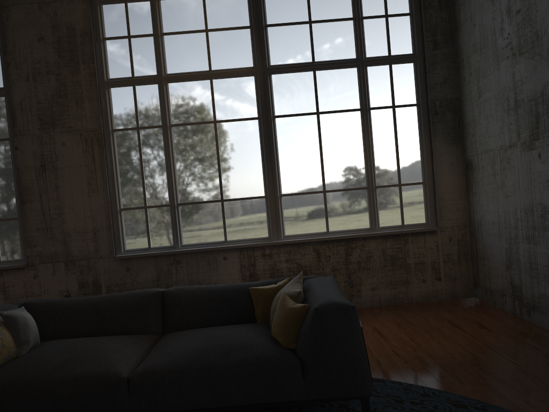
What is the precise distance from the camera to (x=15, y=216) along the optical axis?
6.22m

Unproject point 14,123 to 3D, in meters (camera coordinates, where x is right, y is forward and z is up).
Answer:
(-3.35, 6.12, 1.26)

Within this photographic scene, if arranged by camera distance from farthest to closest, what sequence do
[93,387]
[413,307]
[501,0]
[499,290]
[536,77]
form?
[413,307]
[499,290]
[501,0]
[536,77]
[93,387]

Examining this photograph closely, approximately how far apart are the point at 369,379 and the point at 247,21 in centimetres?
496

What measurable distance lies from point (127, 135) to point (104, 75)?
32.5 inches

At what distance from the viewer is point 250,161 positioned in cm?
627

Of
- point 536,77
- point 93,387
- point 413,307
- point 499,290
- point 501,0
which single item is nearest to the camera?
point 93,387

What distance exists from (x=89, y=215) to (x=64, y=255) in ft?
2.03

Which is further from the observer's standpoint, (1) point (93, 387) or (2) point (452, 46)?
(2) point (452, 46)

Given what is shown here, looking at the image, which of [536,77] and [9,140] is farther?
[9,140]

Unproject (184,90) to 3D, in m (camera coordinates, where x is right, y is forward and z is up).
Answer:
(-1.18, 6.22, 1.71)

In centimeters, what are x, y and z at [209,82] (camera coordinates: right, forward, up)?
(-85, 622, 181)

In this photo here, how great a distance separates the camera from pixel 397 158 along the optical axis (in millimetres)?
6296

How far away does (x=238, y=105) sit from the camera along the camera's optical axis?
624 centimetres

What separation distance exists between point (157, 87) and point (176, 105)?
1.12 feet

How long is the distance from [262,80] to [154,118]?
4.93ft

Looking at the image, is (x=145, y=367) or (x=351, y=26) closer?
(x=145, y=367)

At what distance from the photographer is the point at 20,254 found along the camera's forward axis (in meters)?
6.24

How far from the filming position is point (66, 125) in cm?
613

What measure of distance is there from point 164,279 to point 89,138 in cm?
207

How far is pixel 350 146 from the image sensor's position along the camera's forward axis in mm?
6288

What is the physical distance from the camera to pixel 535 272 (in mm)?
4791

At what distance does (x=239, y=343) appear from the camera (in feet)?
10.2
